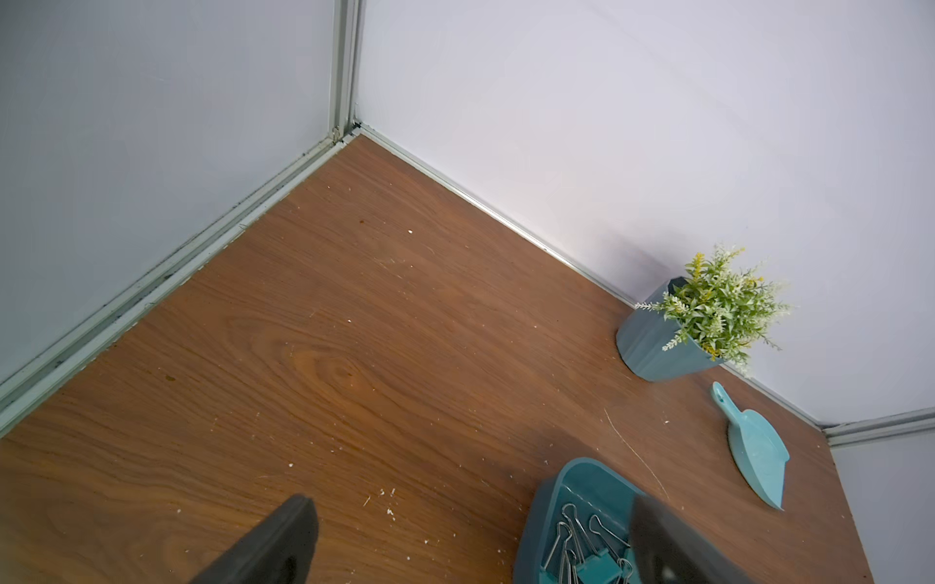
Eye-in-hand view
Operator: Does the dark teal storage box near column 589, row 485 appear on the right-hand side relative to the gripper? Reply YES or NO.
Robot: YES
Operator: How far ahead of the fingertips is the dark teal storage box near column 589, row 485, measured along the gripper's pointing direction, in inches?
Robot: 8.0 inches
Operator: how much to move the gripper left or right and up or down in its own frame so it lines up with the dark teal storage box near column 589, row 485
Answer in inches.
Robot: right: 5.8 inches, down: 10.4 inches
